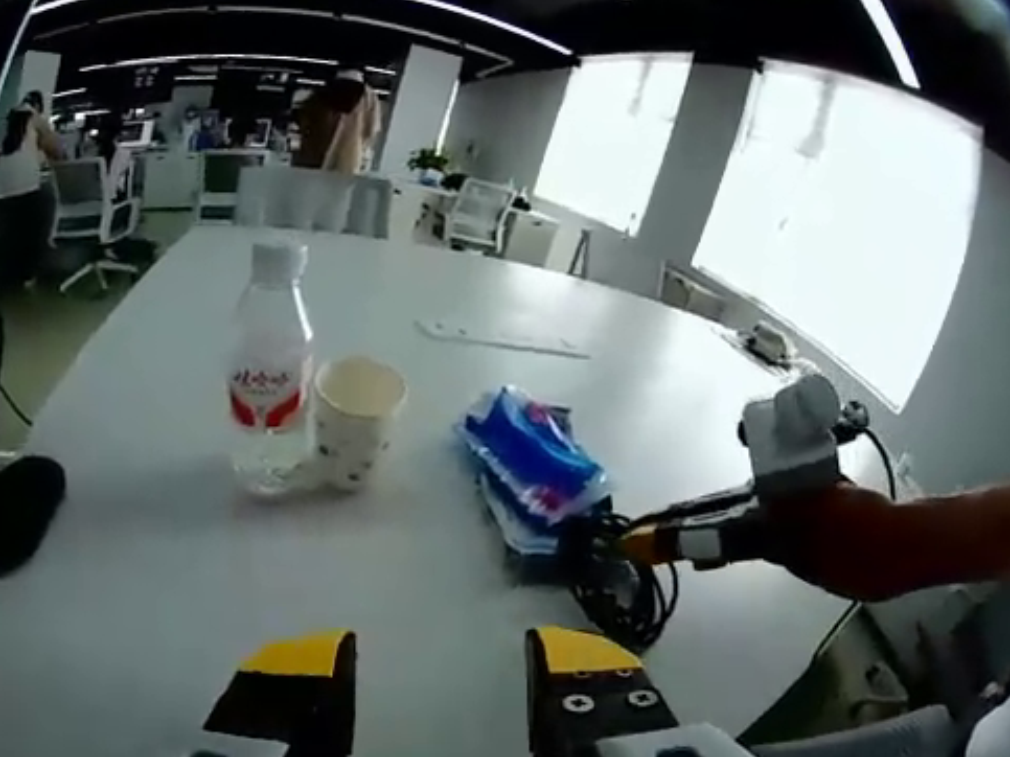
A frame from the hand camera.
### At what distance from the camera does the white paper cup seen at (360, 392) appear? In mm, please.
Approximately 331 millimetres.

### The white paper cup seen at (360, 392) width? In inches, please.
2.0 inches or so.

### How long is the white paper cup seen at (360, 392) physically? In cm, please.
Probably 9.7 centimetres.

